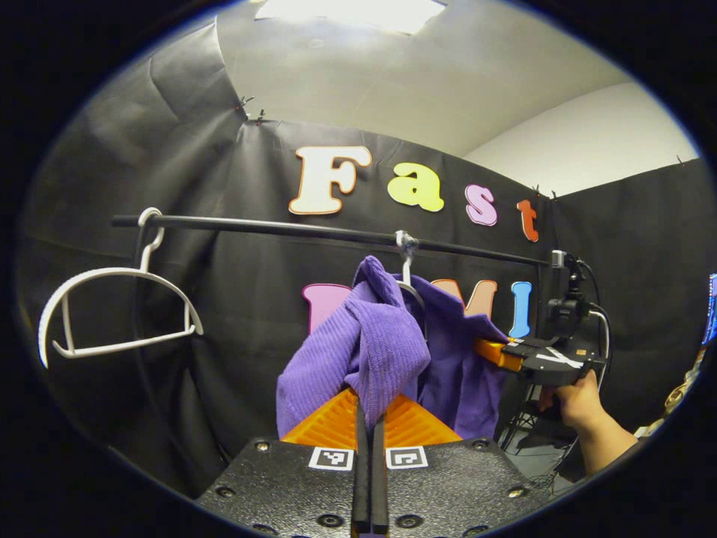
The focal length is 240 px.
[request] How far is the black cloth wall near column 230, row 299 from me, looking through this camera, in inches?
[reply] about 22.7 inches
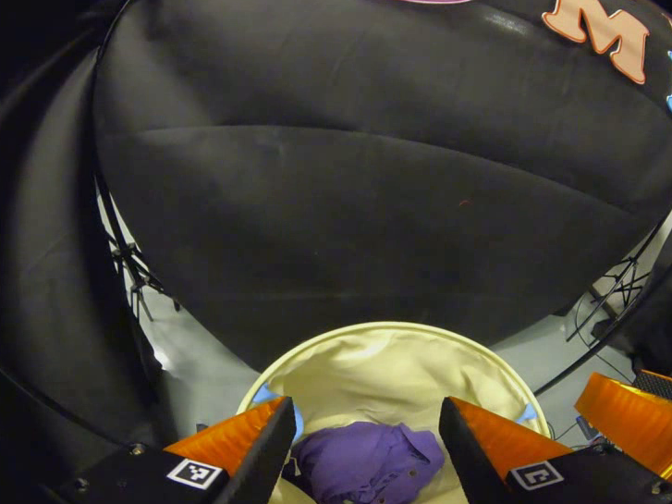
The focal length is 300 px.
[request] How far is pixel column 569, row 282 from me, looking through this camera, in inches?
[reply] about 23.3 inches
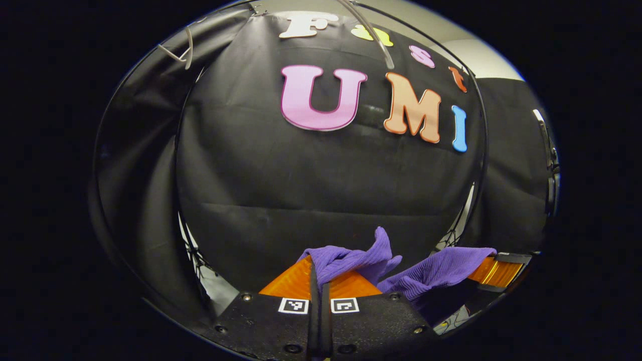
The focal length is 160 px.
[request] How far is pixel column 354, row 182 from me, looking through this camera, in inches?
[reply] about 20.1 inches
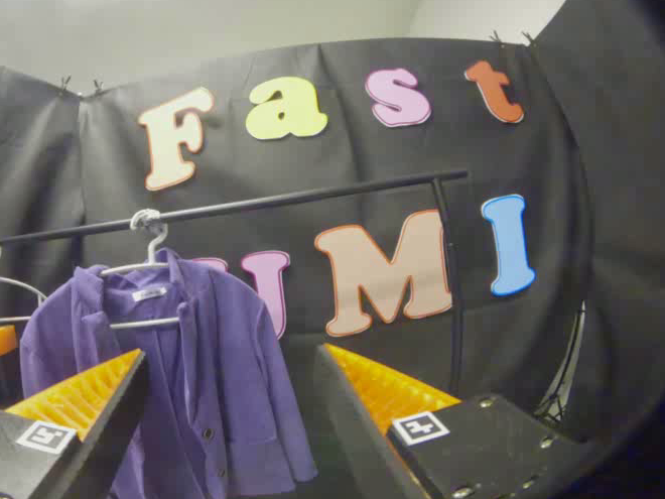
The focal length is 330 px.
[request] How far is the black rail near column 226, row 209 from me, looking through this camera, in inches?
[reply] about 17.3 inches
